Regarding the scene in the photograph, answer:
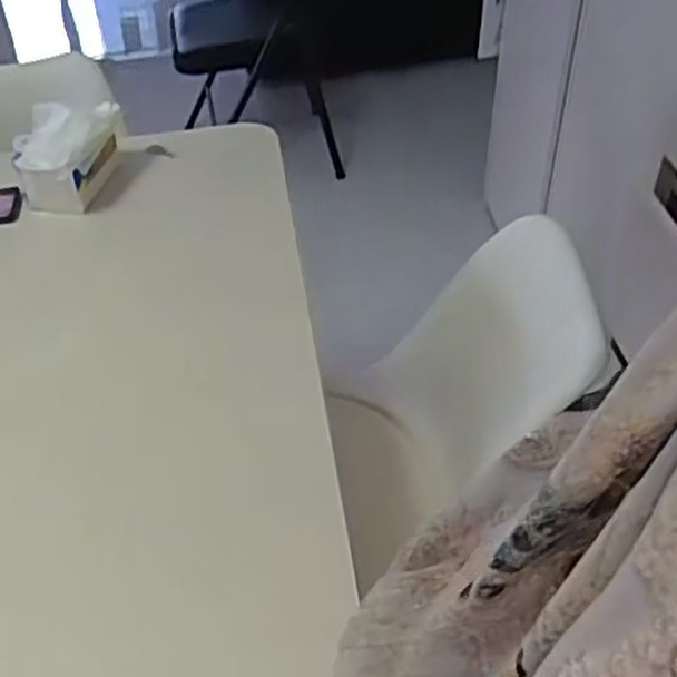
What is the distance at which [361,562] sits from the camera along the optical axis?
125.5 centimetres

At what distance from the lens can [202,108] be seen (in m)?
2.480

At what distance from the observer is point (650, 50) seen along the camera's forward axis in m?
1.495

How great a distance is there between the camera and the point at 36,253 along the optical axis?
3.323 ft

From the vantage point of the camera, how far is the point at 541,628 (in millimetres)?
320

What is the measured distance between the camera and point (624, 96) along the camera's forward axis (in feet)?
5.047

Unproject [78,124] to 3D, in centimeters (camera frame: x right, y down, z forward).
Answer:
(-33.6, -27.2, 112.6)

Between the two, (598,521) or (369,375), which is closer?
(598,521)

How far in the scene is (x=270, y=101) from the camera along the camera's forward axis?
2.430m

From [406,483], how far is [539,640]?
0.938m

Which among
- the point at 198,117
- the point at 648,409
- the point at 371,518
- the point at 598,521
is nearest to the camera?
the point at 648,409

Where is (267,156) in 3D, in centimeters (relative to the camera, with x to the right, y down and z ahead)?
(-10.5, -25.9, 128.9)

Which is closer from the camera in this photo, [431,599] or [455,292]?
[431,599]

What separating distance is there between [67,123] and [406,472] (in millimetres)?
663

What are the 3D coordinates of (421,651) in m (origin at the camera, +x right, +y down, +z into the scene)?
(0.038, 0.145, 0.388)

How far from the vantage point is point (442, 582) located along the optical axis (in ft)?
1.473

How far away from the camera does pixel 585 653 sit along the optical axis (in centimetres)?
29.2

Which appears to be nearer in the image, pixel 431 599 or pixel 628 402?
pixel 628 402

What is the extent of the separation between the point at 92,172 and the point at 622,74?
0.890m

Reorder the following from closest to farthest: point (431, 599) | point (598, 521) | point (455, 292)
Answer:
point (598, 521) < point (431, 599) < point (455, 292)

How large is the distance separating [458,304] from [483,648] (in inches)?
30.92

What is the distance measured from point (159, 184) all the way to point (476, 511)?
2.842ft

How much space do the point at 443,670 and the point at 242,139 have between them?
1.013 m
